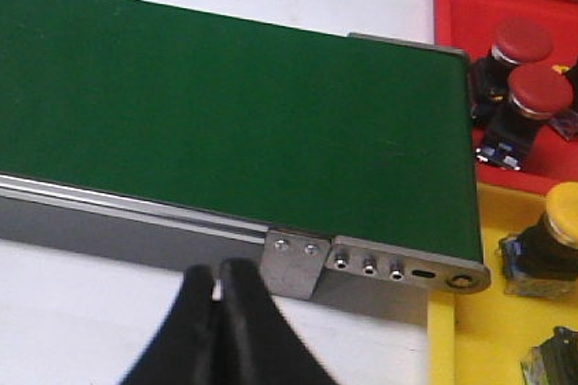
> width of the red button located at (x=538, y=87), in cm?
3.5cm
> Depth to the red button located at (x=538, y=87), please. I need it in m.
0.405m
